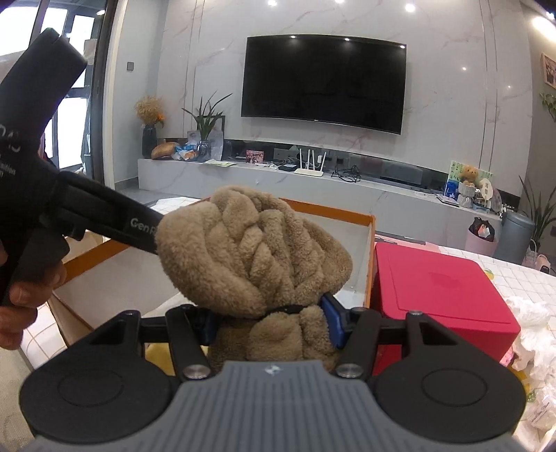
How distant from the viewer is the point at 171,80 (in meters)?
2.044

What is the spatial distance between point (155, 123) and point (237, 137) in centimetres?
87.2

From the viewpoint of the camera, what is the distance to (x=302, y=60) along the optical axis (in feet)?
5.085

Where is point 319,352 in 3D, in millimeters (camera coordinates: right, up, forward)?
(19, -48, 99)

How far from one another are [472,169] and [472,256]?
1.471 metres

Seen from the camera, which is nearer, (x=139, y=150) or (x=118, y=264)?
(x=118, y=264)

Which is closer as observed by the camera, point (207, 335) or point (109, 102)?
point (207, 335)

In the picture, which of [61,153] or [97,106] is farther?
[61,153]

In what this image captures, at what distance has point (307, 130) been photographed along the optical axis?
1.835 meters

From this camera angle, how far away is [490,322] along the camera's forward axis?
117 mm

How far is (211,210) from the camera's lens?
0.113 metres

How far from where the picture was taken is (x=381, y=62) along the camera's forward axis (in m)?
1.371

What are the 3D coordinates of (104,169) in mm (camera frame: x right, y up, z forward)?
(-1635, 634, 2074)

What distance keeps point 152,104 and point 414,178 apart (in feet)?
7.614

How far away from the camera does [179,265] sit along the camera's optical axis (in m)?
0.092

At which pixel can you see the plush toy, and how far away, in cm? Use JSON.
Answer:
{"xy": [254, 250], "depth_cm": 11.0}

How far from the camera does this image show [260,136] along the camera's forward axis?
6.495 ft

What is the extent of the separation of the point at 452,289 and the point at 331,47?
6.186 feet
